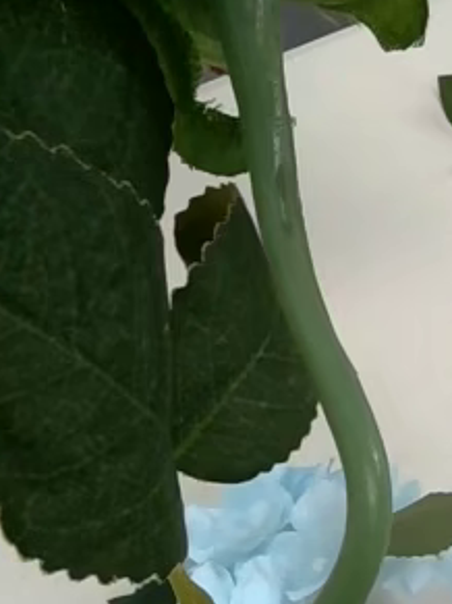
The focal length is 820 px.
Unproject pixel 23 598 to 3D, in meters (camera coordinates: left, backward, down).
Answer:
(0.097, -0.400, 0.144)

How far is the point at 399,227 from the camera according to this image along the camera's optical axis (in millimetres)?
567

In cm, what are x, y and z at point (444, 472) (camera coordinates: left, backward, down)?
(-12.8, -47.1, 10.0)

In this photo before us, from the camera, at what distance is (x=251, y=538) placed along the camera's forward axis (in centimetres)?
35.1

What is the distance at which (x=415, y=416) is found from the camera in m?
0.488

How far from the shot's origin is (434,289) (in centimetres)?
54.2

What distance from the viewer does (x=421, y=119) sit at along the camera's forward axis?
2.070 ft

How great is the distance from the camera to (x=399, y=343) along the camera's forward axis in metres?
0.514

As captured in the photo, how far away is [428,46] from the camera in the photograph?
68.0cm

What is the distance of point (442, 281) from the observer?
54.7cm

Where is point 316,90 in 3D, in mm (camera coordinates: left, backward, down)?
(-70, -629, -165)

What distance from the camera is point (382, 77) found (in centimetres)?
65.0
